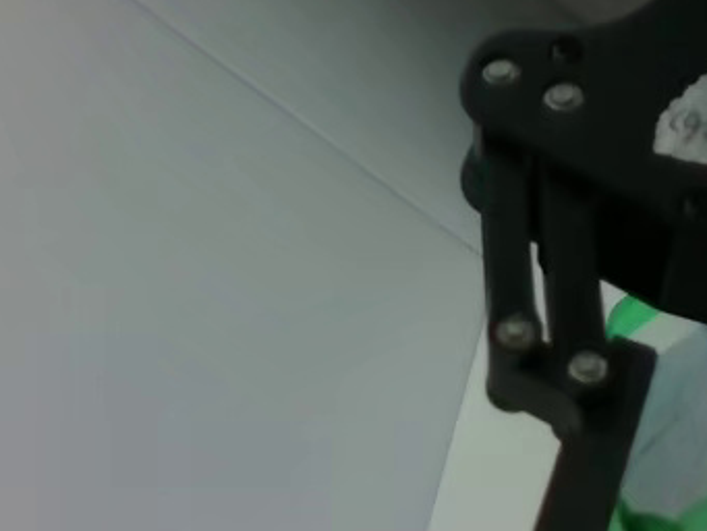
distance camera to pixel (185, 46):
0.784 m
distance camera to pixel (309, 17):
0.891 m
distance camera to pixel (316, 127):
0.815 m
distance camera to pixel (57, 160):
0.660 m
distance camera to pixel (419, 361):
0.739 m
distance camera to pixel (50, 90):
0.689 m
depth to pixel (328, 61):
0.871 m
